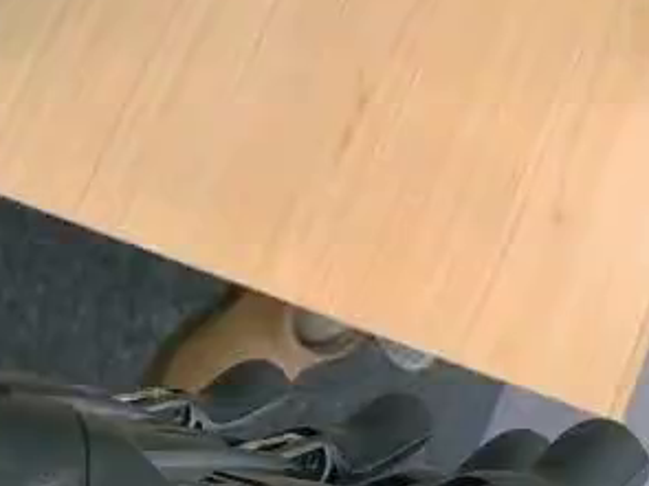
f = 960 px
From where the camera stands, is the spot at x=425, y=210 or the spot at x=196, y=144 closer?
spot at x=196, y=144
How far away does the spot at x=612, y=152 sit from the point where this was shot (inches)? Leave out the unit.
21
does the spot at x=284, y=179 exceed 30 inches in distance from the camera
Return a boolean.
false
Depth to the spot at x=229, y=78, please. (Unit: inches) Leave out the unit.
14
